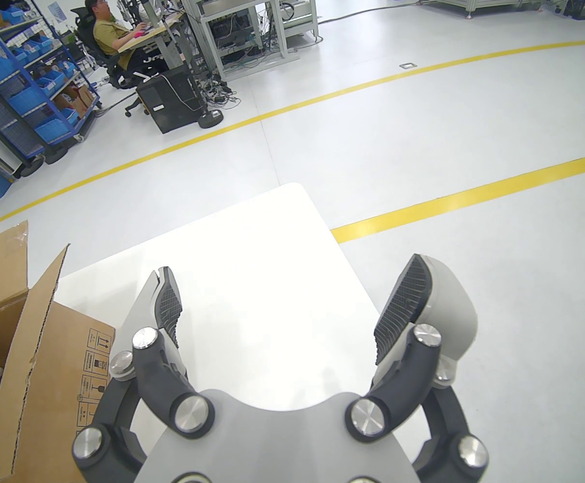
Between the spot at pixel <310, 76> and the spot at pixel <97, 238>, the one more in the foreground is the spot at pixel <97, 238>.
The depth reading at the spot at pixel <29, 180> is 2.29 m.
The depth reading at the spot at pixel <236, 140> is 1.91 m.
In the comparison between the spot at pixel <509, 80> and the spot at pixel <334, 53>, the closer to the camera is the spot at pixel <509, 80>.
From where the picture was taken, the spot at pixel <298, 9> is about 2.86 m away.
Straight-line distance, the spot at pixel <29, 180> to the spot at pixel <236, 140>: 2.46 m.
